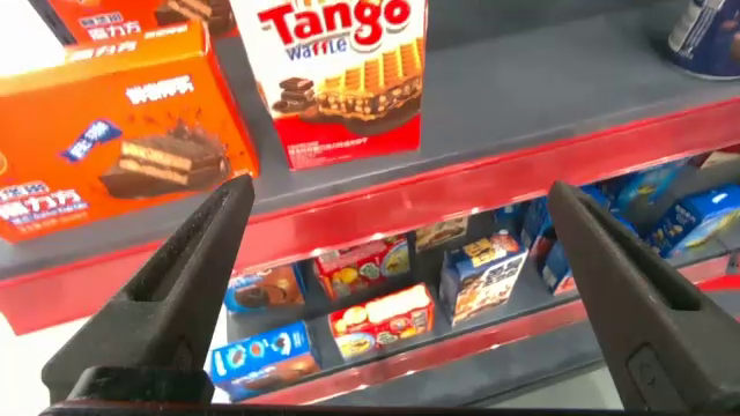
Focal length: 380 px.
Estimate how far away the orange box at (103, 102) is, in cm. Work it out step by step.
Real size ≈ 10.2 cm
Edges: (88, 44), (132, 210)
Size in pixels = √((132 - 88)² + (210 - 44)²) = 172 px
Distance from the camera = focal length · real size / size in pixels = 380 · 10.2 / 172 = 22.5 cm
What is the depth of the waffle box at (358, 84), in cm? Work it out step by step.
Real size ≈ 9.5 cm
Edges: (258, 84), (421, 84)
Size in pixels = 421 - 258 = 163 px
Distance from the camera = focal length · real size / size in pixels = 380 · 9.5 / 163 = 22.1 cm
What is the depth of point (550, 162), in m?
0.278
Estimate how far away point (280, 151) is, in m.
0.278
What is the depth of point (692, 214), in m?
0.556
